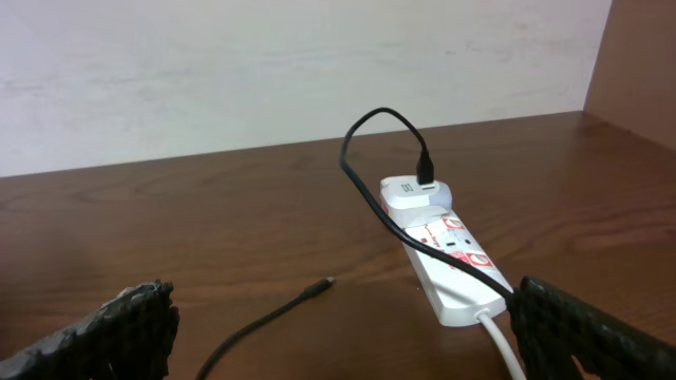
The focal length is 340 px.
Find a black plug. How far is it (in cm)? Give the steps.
Location: (426, 167)
Opposite edges: (425, 150), (425, 184)
Apparent size = 184 − 150 = 34 px
Actual size ≈ 3.5 cm
Distance from the camera = focal length × actual size / apparent size = 340 × 3.5 / 34 = 35.0 cm
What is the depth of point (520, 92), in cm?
60.6
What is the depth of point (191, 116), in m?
0.560
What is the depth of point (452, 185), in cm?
44.3
